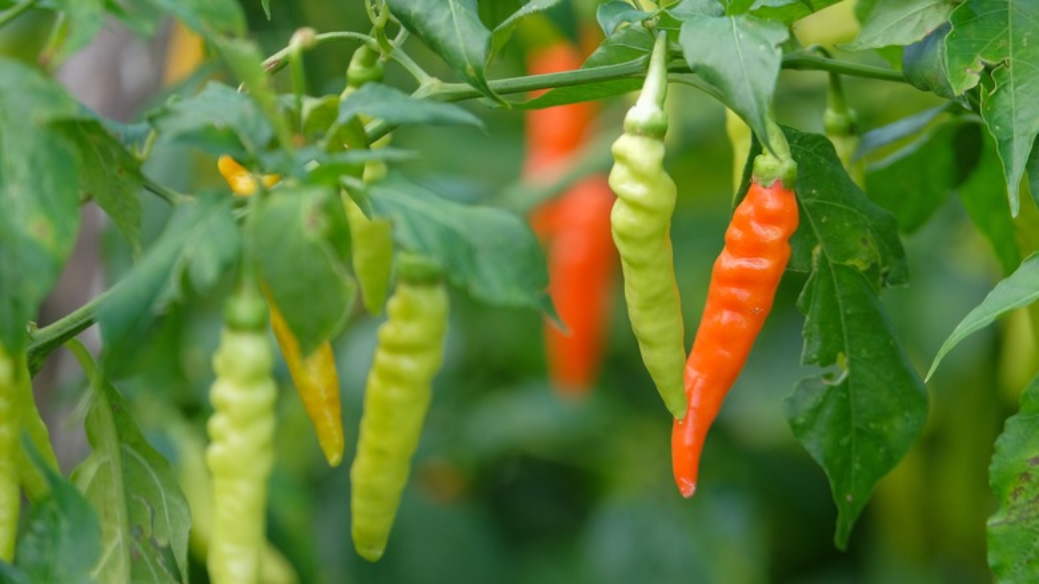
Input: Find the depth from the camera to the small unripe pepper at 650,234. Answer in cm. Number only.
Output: 39.0
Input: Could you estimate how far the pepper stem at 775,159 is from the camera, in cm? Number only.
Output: 40.6
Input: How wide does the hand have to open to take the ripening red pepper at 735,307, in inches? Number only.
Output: 0.4
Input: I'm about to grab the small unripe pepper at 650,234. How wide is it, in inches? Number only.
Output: 0.4
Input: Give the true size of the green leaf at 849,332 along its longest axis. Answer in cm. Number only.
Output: 8.3
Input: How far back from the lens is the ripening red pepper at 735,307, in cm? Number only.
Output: 41.0
